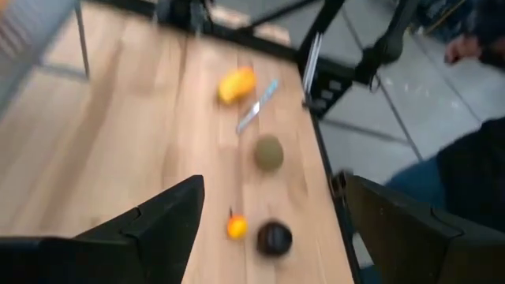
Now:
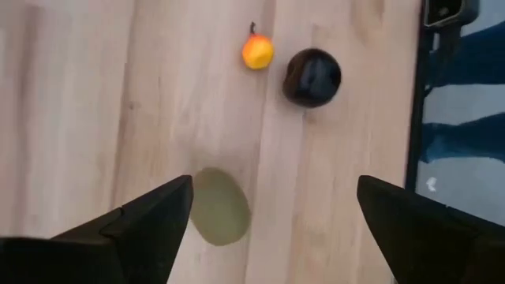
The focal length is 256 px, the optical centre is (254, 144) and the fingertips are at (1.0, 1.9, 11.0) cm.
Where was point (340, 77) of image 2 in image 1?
[291, 236]
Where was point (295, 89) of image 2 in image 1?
[265, 248]
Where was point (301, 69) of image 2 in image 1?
[267, 235]
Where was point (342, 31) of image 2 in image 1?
[286, 205]
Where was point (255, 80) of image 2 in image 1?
[237, 247]
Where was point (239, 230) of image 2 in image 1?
out of view
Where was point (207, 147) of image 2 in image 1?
out of view
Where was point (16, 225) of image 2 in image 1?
out of view
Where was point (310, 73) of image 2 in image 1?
[273, 237]
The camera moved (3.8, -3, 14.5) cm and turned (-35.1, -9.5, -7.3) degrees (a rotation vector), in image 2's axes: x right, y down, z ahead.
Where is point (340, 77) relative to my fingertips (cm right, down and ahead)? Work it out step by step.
Same point in image 1: (291, 236)
Lens distortion: small
Without the rotation = (291, 236) rotated by (35.1, 9.5, 7.3) degrees = (333, 81)
Parallax in x = 333 - 340 = -7 px, too small to triangulate
Depth by eye ~ 24.7 cm
Right of the camera = (x - centre x) * depth / focal length = (340 - 254) * 24.7 / 256 = 8.3 cm
Down from the camera = (y - centre y) * depth / focal length = (77 - 144) * 24.7 / 256 = -6.5 cm
Offset = (right, down, depth) - fingertips = (8.3, -6.5, 24.7) - (1.0, 1.9, 11.0) = (7.3, -8.4, 13.7) cm
Between the fingers? no
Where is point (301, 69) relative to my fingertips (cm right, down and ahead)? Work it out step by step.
Same point in image 1: (267, 235)
Lens distortion: small
Without the rotation = (267, 235) rotated by (35.1, 9.5, 7.3) degrees = (309, 77)
Parallax in x = 309 - 301 = 8 px, too small to triangulate
Depth by eye ~ 23.9 cm
Right of the camera = (x - centre x) * depth / focal length = (301 - 254) * 23.9 / 256 = 4.4 cm
Down from the camera = (y - centre y) * depth / focal length = (69 - 144) * 23.9 / 256 = -7.0 cm
Offset = (right, down, depth) - fingertips = (4.4, -7.0, 23.9) - (1.0, 1.9, 11.0) = (3.4, -8.9, 12.9) cm
Between the fingers? no
